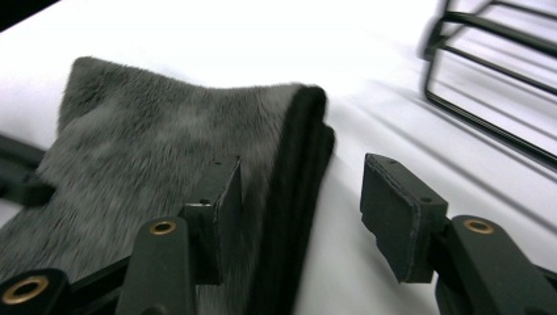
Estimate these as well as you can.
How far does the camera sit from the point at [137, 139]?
about 15.3 centimetres
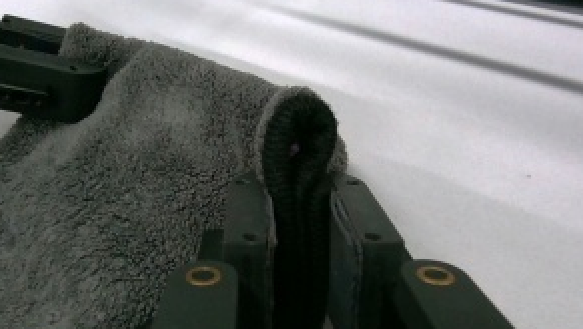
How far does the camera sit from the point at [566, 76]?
about 12.1 centimetres
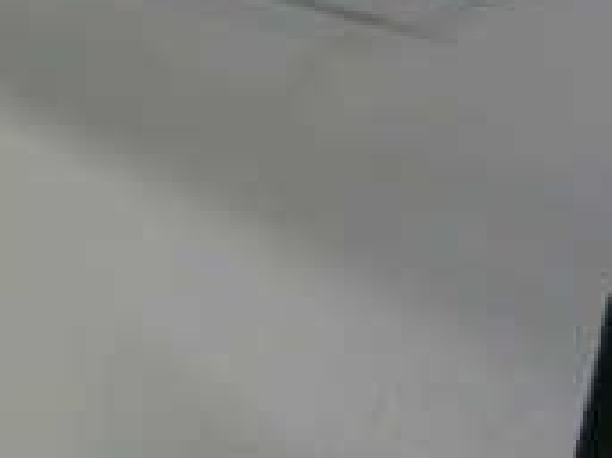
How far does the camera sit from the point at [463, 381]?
about 15.1 centimetres
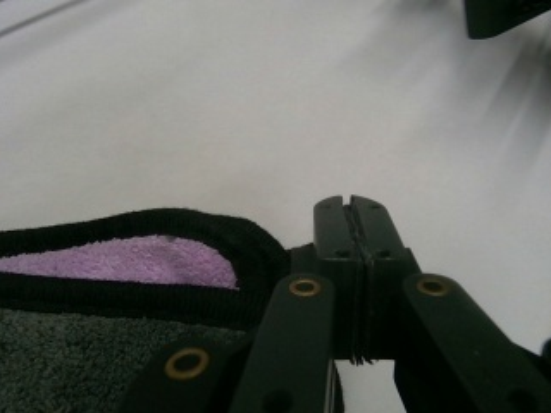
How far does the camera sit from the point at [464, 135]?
about 20.7 centimetres
